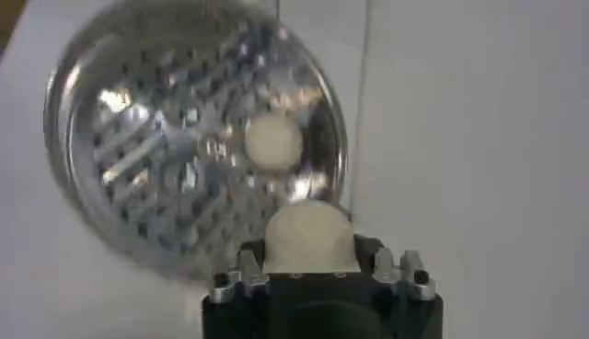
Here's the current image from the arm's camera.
what depth is point (72, 261) at
Answer in m.
Answer: 0.391
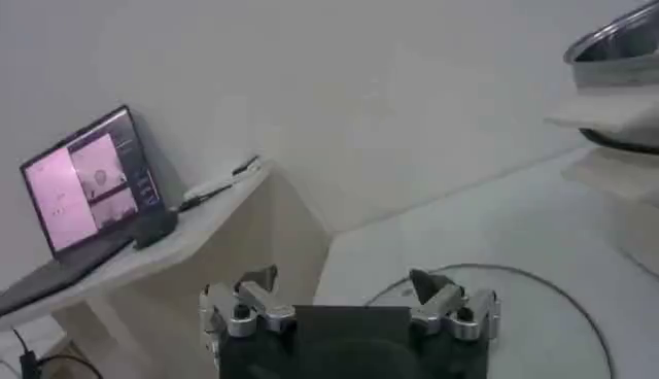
what depth is point (77, 316) at
Answer in m.
Answer: 0.720
